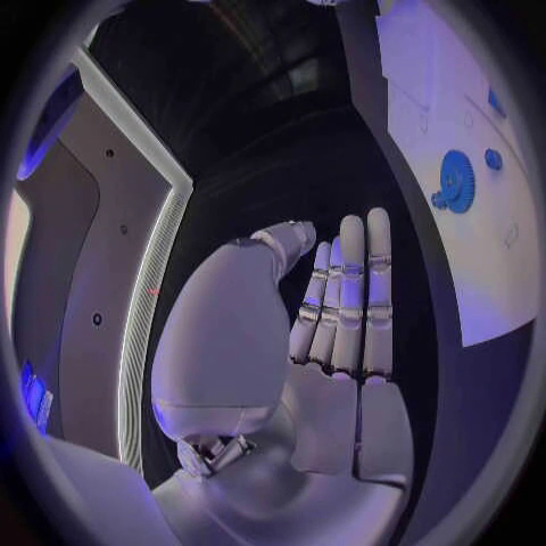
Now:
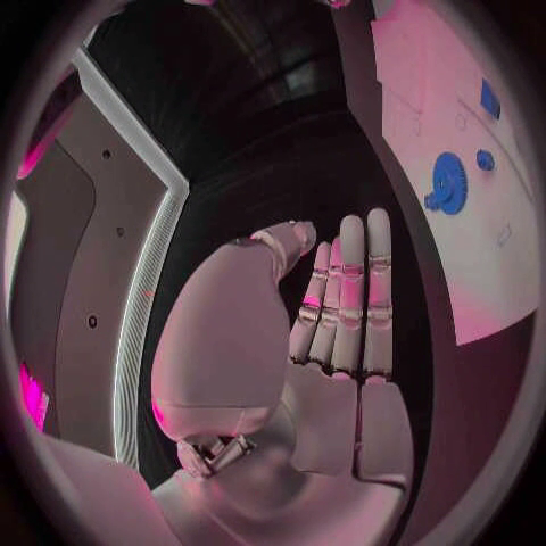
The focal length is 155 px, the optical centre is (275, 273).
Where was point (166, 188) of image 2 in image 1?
[170, 186]
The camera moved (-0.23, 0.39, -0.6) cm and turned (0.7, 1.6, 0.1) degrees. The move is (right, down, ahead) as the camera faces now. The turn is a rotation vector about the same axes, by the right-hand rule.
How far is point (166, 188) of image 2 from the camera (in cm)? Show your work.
In image 1: (170, 186)
Lens distortion: too large to triangulate
Depth ~ 158.8 cm
